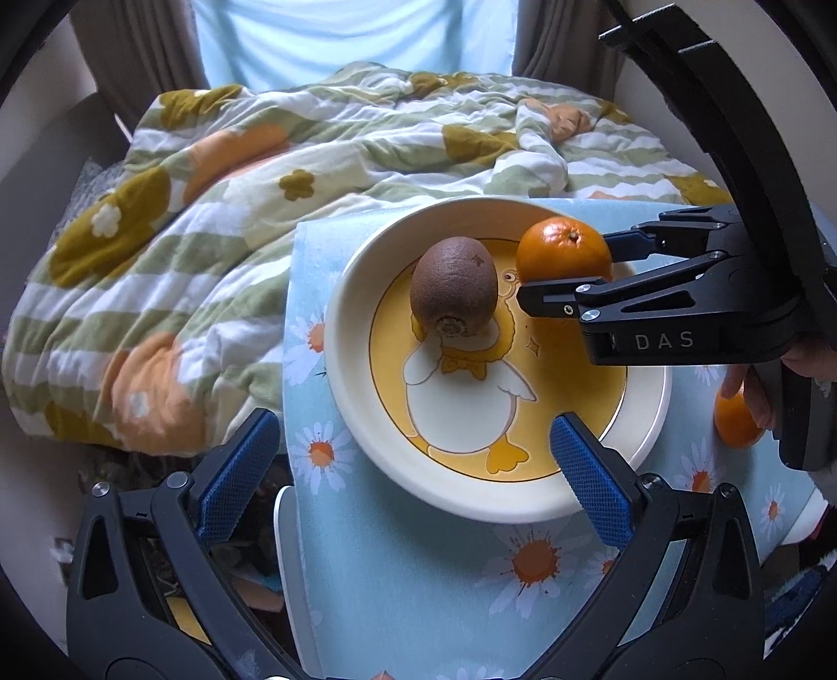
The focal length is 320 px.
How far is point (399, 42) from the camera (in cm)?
94.9
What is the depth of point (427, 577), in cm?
12.5
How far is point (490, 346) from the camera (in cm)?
18.5
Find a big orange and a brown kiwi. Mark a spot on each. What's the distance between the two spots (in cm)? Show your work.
Big orange: pixel (559, 246), depth ~ 15.5 cm
Brown kiwi: pixel (454, 277), depth ~ 16.6 cm
Gap across the image ~ 5.7 cm
Depth gap = 16.6 - 15.5 = 1.1 cm
Distance = sqrt(gap across the image**2 + depth gap**2) = sqrt(5.7**2 + 1.1**2) = 5.8 cm
